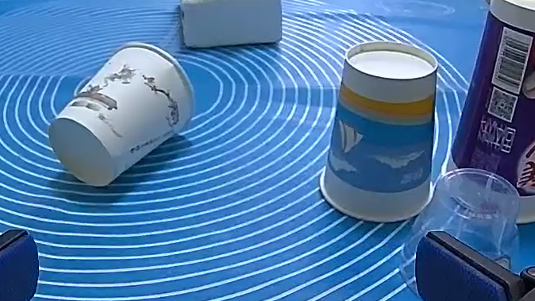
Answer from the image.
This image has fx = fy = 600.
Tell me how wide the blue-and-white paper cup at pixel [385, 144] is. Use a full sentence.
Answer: To fit around the blue-and-white paper cup at pixel [385, 144], the fingers should spread 5.3 centimeters.
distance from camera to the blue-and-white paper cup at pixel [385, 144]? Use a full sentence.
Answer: Looking through the camera, the blue-and-white paper cup at pixel [385, 144] is about 28.6 centimeters away.
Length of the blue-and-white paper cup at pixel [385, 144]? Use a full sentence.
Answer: In the real world, the longest dimension of the blue-and-white paper cup at pixel [385, 144] is about 9.5 centimeters.
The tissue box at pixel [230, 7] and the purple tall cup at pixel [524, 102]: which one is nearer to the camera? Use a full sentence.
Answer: The tissue box at pixel [230, 7] and the purple tall cup at pixel [524, 102] differ in depth, and the closer of them is the purple tall cup.
